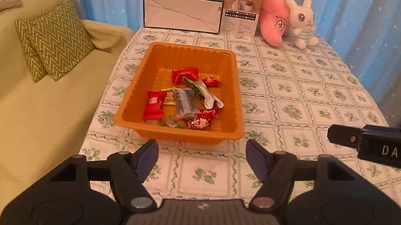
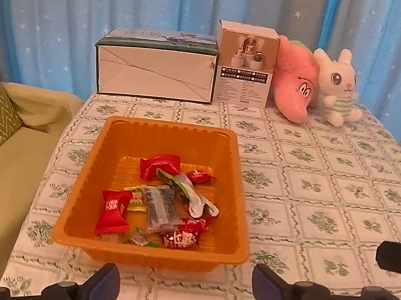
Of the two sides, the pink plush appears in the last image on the right.
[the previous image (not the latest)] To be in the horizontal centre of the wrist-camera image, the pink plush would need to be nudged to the left.
